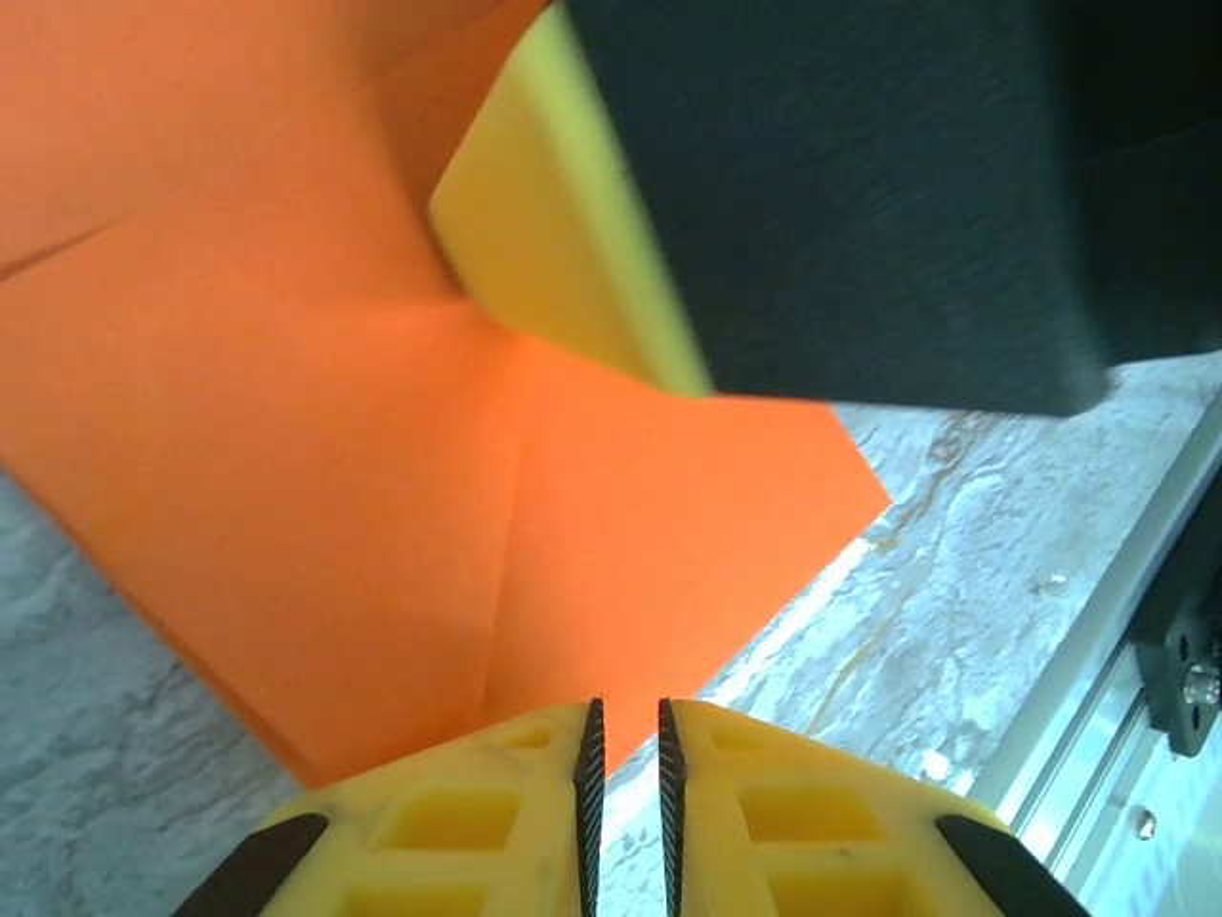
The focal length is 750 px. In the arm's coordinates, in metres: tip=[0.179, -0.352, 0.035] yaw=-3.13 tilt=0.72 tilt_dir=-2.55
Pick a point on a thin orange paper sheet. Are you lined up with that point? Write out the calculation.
Thin orange paper sheet: pixel (409, 526)
Going straight down, the gripper lands at: (544, 688)
Offset right in the image ≈ -0.021 m
Offset up in the image ≈ 0.026 m
Image right, in the arm's axes = (cos(yaw), sin(yaw)) = (cos(-3.13), sin(-3.13)) = (-1.000, -0.012)
Image up, in the arm's axes = (-sin(yaw), cos(yaw)) = (0.012, -1.000)
Move = offset right · image right + offset up · image up = -0.021 · (-1.000, -0.012) + 0.026 · (0.012, -1.000) = (0.021, -0.026) m
Goal = tip + move = (0.179, -0.352) + (0.021, -0.026) = (0.200, -0.378) m
Distance to move = √(0.021² + (-0.026)²) = 0.033 m
Lined up (within 0.02 m)? 0.033 ≥ 0.02, so no
